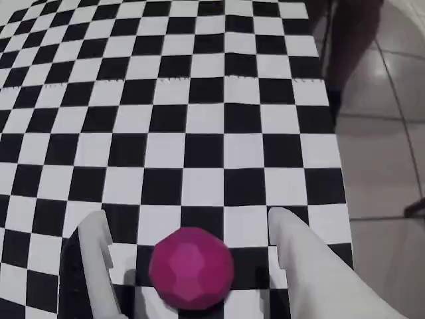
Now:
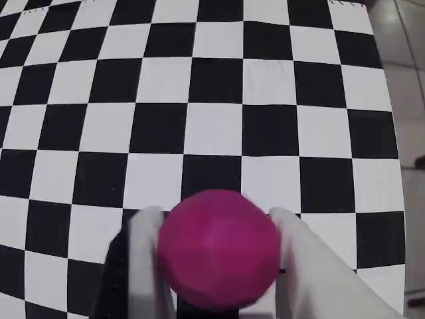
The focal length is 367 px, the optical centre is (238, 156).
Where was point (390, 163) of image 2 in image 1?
[339, 207]
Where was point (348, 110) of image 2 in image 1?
[305, 169]
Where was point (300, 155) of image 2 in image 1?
[267, 204]
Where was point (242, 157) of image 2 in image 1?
[224, 207]
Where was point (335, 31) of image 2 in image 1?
[297, 106]
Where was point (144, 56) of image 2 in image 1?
[149, 132]
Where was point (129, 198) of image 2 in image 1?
[142, 237]
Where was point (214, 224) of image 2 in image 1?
[202, 248]
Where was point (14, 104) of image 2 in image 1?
[45, 164]
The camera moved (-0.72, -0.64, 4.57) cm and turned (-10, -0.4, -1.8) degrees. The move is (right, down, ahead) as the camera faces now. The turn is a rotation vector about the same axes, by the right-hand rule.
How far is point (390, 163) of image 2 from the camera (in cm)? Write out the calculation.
Same point in image 1: (339, 207)
Lens distortion: too large to triangulate
Depth by eye: about 12.8 cm
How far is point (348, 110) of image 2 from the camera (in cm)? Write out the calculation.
Same point in image 1: (305, 169)
Lens distortion: too large to triangulate
Depth by eye: about 13.4 cm
